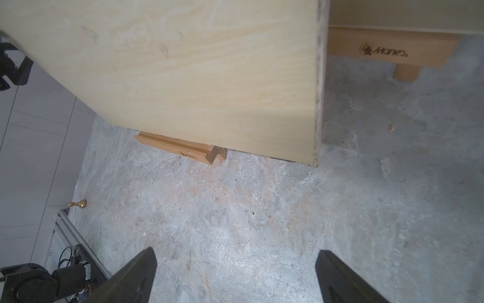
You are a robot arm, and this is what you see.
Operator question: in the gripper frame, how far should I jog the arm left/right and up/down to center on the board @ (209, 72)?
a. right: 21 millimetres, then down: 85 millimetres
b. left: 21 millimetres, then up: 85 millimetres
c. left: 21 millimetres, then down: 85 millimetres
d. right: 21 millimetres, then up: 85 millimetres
b
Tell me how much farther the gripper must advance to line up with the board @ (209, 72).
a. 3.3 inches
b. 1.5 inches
a
